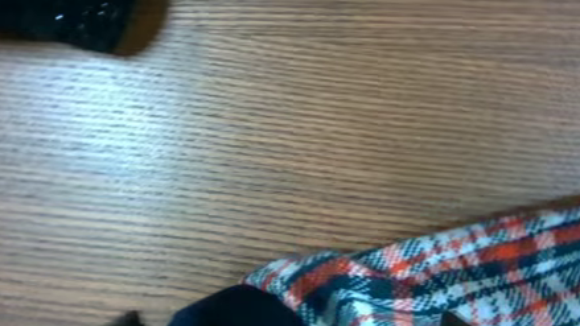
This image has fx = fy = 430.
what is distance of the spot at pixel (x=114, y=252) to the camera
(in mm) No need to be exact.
Approximately 142 mm
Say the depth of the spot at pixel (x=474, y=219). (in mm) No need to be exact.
Approximately 140 mm
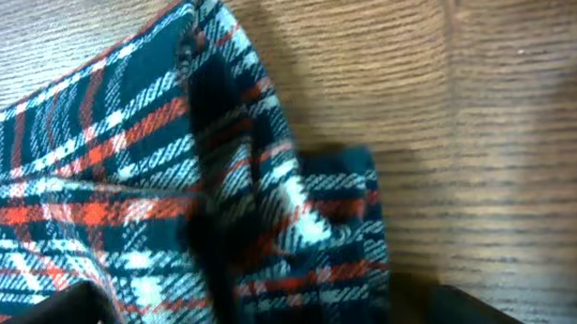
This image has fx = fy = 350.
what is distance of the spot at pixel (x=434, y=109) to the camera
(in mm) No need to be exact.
Approximately 97 mm
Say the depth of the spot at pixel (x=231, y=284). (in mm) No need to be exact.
Approximately 76 mm
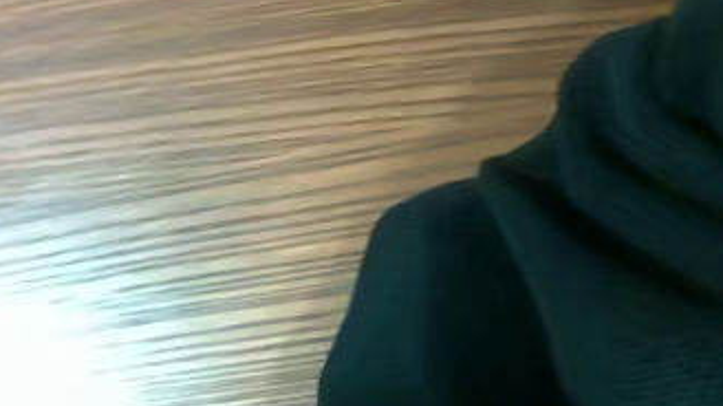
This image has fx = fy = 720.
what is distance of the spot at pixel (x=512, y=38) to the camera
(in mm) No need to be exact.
Approximately 151 mm
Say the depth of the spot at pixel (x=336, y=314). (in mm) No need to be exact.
Approximately 153 mm
